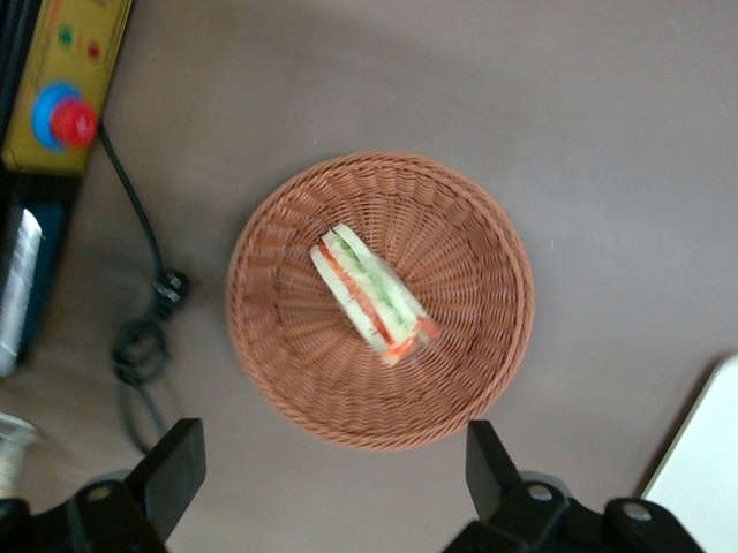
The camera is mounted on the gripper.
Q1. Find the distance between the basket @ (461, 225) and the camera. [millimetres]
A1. Roughly 445 millimetres.

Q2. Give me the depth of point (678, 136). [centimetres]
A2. Roughly 44.1 centimetres.

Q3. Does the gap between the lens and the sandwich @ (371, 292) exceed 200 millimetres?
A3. Yes.

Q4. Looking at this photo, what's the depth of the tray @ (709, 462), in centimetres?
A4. Roughly 49.3 centimetres.

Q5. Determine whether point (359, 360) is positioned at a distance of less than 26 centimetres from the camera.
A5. No.

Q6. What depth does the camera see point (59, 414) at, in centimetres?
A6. Roughly 51.6 centimetres.

